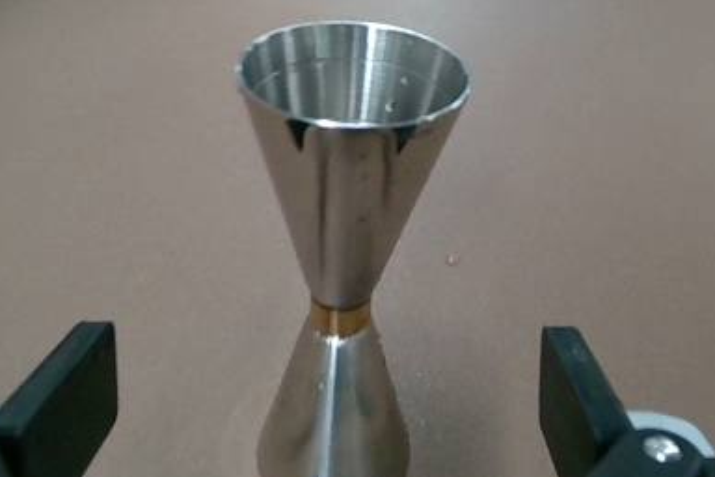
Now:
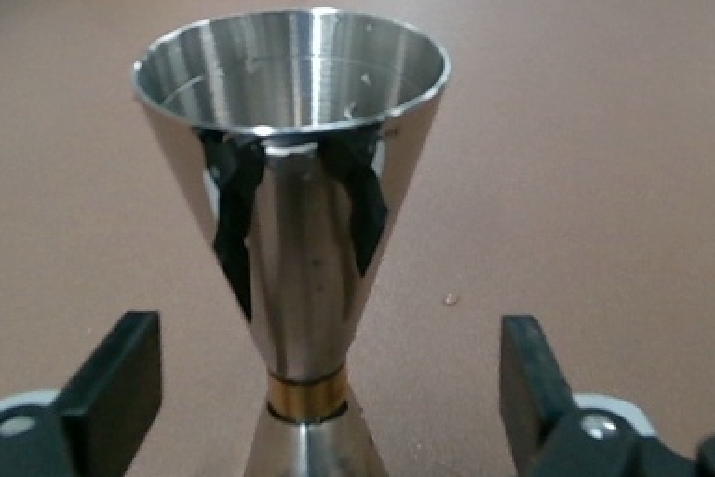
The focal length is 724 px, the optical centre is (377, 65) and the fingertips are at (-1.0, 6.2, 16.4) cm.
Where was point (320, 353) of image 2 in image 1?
[354, 288]
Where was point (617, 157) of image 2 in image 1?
[613, 148]
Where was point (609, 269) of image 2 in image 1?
[593, 247]
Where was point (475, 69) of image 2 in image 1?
[490, 55]
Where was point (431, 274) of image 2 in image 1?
[437, 237]
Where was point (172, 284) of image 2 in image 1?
[216, 229]
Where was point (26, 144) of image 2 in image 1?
[83, 95]
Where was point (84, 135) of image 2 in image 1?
[134, 90]
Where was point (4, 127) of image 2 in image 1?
[63, 78]
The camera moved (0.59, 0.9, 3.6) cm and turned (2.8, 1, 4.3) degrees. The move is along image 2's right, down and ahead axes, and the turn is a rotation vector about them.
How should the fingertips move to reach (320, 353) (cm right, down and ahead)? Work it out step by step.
Match in image 1: (354, 288)
Lens distortion: small
Corrected for the turn = (354, 288) rotated by (-2.8, -1, -4.3) degrees = (359, 329)
Parallax in x = 359 - 320 = 39 px
Pixels from centre = 359 - 377 = -18 px
Depth = (focal length · move right - pixels from centre · move ahead) / parallax = (724 · 0.59 - (-18) · 3.6) / 39 = (427.16 - (-64.8)) / 39 = 491.96 / 39 = 12.6 cm
Right of the camera = (x - centre x) · depth / focal length = (320 - 377) · 12.6 / 724 = -1.0 cm
Down from the camera = (y - centre y) · depth / focal length = (353 - 65) · 12.6 / 724 = 5.0 cm
From the fingertips = (right, down, depth) - fingertips = (-1.0, 5.0, 12.6) - (-1.0, 6.2, 16.4) = (0.0, -1.2, -3.8) cm
If I closed now, would that point be between the fingertips? maybe
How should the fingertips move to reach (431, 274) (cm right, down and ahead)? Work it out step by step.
Match in image 1: (437, 237)
Lens distortion: small
Corrected for the turn = (437, 237) rotated by (-2.8, -1, -4.3) degrees = (439, 270)
Parallax in x = 439 - 431 = 8 px, too small to triangulate
Depth ≈ 23.6 cm
Right of the camera = (x - centre x) · depth / focal length = (431 - 377) · 23.6 / 724 = 1.8 cm
Down from the camera = (y - centre y) · depth / focal length = (274 - 65) · 23.6 / 724 = 6.8 cm
From the fingertips = (right, down, depth) - fingertips = (1.8, 6.8, 23.6) - (-1.0, 6.2, 16.4) = (2.8, 0.6, 7.2) cm
If I closed now, would that point be between the fingertips? no
